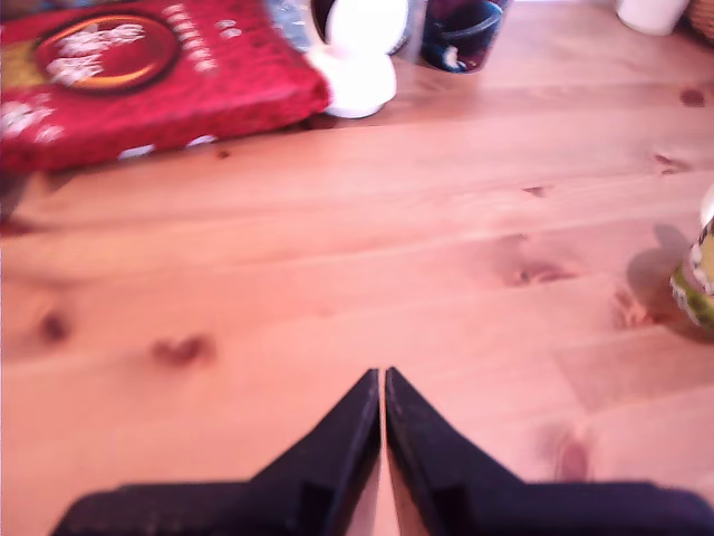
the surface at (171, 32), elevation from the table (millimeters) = 54
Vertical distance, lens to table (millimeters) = 265
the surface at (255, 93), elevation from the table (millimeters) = 43
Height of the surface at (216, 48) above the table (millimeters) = 52
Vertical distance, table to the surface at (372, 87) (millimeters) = 29
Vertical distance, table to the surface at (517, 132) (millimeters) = 0
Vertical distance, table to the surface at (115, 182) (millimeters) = 0
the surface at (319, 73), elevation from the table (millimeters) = 40
